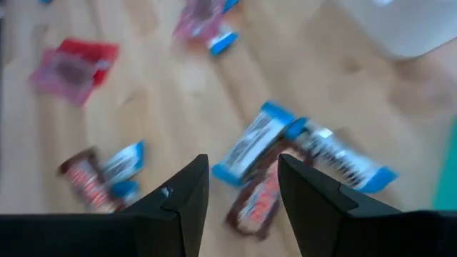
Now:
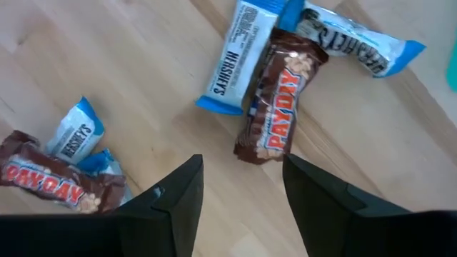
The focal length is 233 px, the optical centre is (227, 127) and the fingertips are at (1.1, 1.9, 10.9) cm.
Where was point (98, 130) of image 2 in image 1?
[138, 164]
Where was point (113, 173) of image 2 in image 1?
[132, 199]
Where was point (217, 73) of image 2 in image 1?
[231, 151]
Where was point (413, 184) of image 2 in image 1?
out of view
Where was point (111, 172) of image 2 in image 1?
[130, 198]
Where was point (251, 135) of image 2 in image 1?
[239, 203]
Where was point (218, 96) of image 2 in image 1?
[227, 167]
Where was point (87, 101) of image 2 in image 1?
[142, 144]
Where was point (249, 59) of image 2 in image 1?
[256, 147]
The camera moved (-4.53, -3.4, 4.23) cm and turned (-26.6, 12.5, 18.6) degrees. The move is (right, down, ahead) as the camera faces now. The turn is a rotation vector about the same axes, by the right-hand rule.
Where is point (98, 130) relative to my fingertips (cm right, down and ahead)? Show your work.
Same point in image 1: (138, 164)
Lens distortion: small
Corrected for the turn = (138, 164) rotated by (26.6, -12.5, -18.6) degrees = (73, 93)
Disparity in y = 93 - 130 = -37 px
Pixels from centre = 93 - 127 = -34 px
Depth = (focal length * move down - pixels from centre * move ahead) / disparity = (233 * (-3.4) - (-34) * 4.23) / (-37) = (-792.2 - (-143.82)) / (-37) = -648.38 / (-37) = 17.5 cm
Right of the camera = (x - centre x) * depth / focal length = (98 - 227) * 17.5 / 233 = -9.7 cm
Down from the camera = (y - centre y) * depth / focal length = (130 - 127) * 17.5 / 233 = 0.2 cm
Offset = (right, down, depth) - fingertips = (-9.7, 0.2, 17.5) - (1.1, 1.9, 10.9) = (-10.8, -1.7, 6.6) cm
Between the fingers? no
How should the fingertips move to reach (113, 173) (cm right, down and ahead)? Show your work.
Same point in image 1: (132, 199)
Lens distortion: small
Corrected for the turn = (132, 199) rotated by (26.6, -12.5, -18.6) degrees = (88, 128)
Disparity in y = 128 - 173 = -45 px
Pixels from centre = 128 - 127 = 1 px
Depth = (focal length * move down - pixels from centre * move ahead) / disparity = (233 * (-3.4) - 1 * 4.23) / (-45) = (-792.2 - 4.23) / (-45) = -796.43 / (-45) = 17.7 cm
Right of the camera = (x - centre x) * depth / focal length = (113 - 227) * 17.7 / 233 = -8.7 cm
Down from the camera = (y - centre y) * depth / focal length = (173 - 127) * 17.7 / 233 = 3.5 cm
Offset = (right, down, depth) - fingertips = (-8.7, 3.5, 17.7) - (1.1, 1.9, 10.9) = (-9.8, 1.6, 6.8) cm
Between the fingers? no
